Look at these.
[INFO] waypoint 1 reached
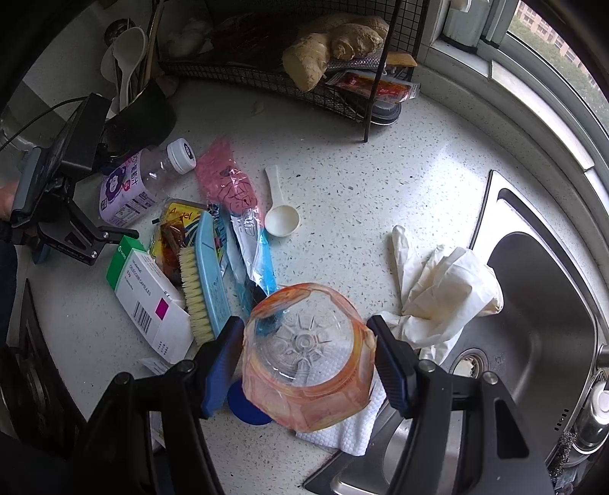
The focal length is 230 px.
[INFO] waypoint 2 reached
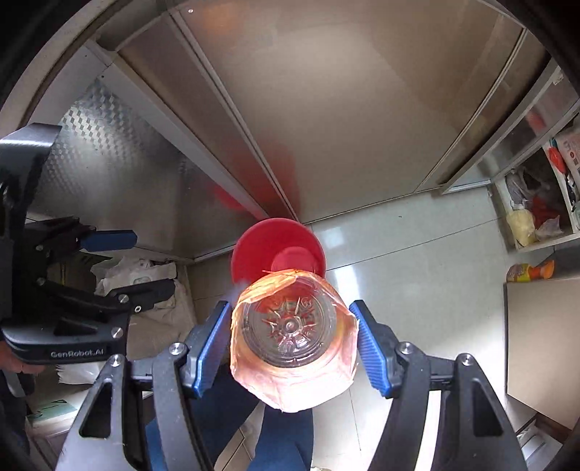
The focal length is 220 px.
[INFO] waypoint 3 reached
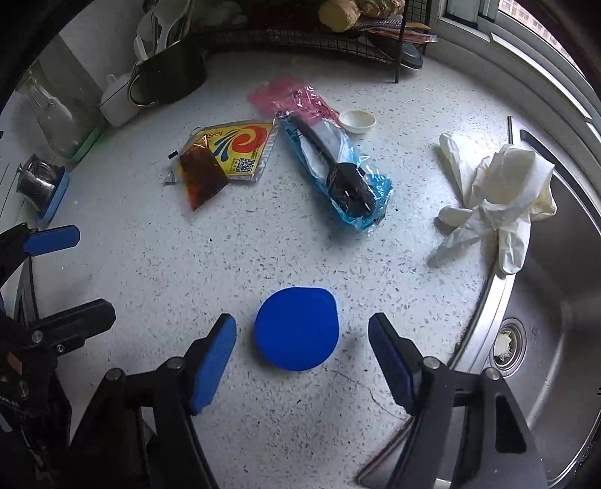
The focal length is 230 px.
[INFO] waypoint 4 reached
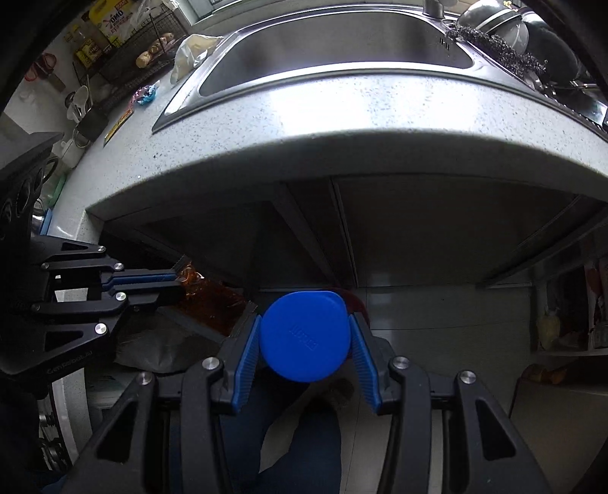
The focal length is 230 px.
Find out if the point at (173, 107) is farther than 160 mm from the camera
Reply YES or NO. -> YES.
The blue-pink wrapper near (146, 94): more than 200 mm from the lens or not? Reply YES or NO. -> YES.
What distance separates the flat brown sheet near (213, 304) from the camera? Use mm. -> ~167 mm.
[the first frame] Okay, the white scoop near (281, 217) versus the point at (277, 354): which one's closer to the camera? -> The point at (277, 354).
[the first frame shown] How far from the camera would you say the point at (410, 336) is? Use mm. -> ~129 mm.
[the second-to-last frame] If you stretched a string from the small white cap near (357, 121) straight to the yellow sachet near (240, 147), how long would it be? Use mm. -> ~103 mm.
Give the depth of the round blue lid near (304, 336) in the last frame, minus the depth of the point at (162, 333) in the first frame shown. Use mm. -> -65 mm.
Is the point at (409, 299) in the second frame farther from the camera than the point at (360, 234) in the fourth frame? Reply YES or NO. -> YES.
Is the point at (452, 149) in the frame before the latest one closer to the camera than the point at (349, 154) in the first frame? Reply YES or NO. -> YES.
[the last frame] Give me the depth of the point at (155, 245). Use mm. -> ~447 mm.
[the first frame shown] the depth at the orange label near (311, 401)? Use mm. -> ~89 mm.
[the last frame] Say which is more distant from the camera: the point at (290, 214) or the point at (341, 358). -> The point at (290, 214).
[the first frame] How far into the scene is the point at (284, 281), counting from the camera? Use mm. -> ~187 mm.
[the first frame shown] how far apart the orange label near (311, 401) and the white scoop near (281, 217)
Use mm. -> ~149 mm.
